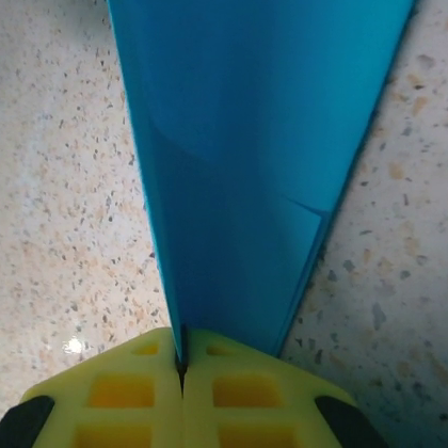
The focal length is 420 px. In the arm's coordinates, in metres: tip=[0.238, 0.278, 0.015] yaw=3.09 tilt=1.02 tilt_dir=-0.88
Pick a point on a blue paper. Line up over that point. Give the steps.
Blue paper: pixel (257, 42)
Spot straight below the gripper: (215, 346)
Gap right in the picture ≈ 0.024 m
Gap up in the picture ≈ 0.066 m
Picture right, in the arm's axes = (cos(yaw), sin(yaw)) = (cos(3.09), sin(3.09)) = (-0.999, 0.052)
Picture up, in the arm's axes = (-sin(yaw), cos(yaw)) = (-0.052, -0.999)
Move = gap right · picture right + gap up · picture up = 0.024 · (-0.999, 0.052) + 0.066 · (-0.052, -0.999) = (-0.027, -0.065) m
Goal = tip + move = (0.238, 0.278) + (-0.027, -0.065) = (0.211, 0.213) m
Length of the move = √((-0.027)² + (-0.065)²) = 0.070 m
Lined up before moving (within 0.02 m)? 0.070 ≥ 0.02, so no
